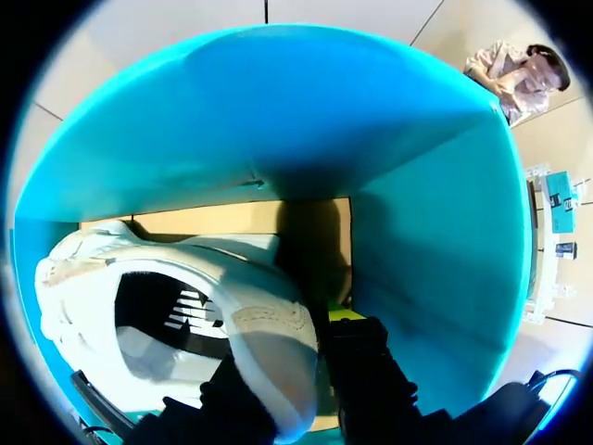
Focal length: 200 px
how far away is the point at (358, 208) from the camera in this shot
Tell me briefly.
Maybe 0.139 meters.
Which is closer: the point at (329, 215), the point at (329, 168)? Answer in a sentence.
It's the point at (329, 168).
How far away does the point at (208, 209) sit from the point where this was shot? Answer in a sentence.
It's about 0.145 meters away.
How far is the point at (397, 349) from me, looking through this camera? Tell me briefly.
Depth: 0.083 meters.
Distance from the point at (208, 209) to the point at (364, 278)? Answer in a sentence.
I get 0.134 meters.
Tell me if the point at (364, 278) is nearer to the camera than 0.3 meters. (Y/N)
Y
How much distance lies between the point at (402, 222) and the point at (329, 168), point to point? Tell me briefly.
Straight line: 0.042 meters.
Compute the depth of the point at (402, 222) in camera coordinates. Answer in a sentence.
Its depth is about 0.083 meters.
